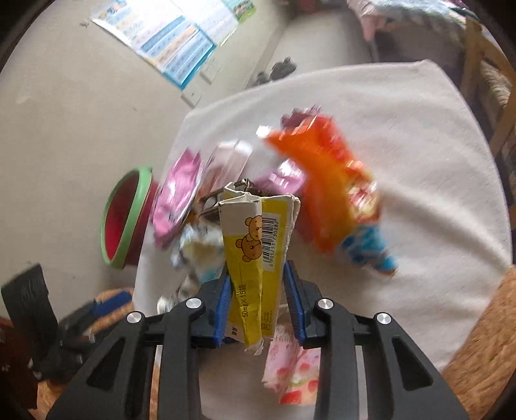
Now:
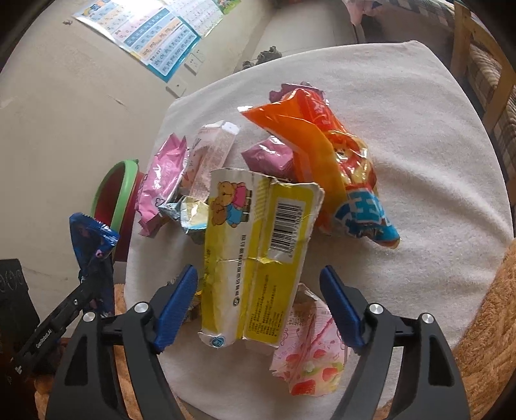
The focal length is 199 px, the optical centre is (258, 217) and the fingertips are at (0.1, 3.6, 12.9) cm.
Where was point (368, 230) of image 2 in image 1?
[369, 261]
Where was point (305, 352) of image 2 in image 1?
[292, 366]
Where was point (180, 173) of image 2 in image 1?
[194, 189]
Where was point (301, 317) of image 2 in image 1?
[290, 334]
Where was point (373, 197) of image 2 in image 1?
[377, 229]
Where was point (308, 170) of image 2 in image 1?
[320, 200]
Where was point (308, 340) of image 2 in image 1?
[295, 354]
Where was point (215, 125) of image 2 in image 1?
[230, 143]
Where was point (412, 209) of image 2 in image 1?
[413, 238]
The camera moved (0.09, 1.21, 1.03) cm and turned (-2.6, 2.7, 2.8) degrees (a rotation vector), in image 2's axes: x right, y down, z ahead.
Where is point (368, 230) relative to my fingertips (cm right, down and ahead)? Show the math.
Match in image 1: (369, 261)
Lens distortion: too large to triangulate
Estimated depth ≈ 11.6 cm
Right of the camera ≈ 7.2 cm
Down from the camera ≈ 0.8 cm
From the fingertips = (right, down, depth) - fingertips = (7.2, 0.8, 11.6) - (0.1, 3.6, 12.9) = (7.1, -2.8, -1.3) cm
Would closing now pinch that exact spot? no
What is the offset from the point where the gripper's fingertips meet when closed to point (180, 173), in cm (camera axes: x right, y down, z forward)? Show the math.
Match in image 1: (194, 189)
Lens distortion: too large to triangulate
Estimated depth ≈ 22.6 cm
Right of the camera ≈ -9.5 cm
Down from the camera ≈ -5.5 cm
From the fingertips = (right, down, depth) - fingertips = (-9.5, -5.5, 22.6) - (0.1, 3.6, 12.9) = (-9.6, -9.1, 9.7) cm
Would closing now pinch that exact spot? no
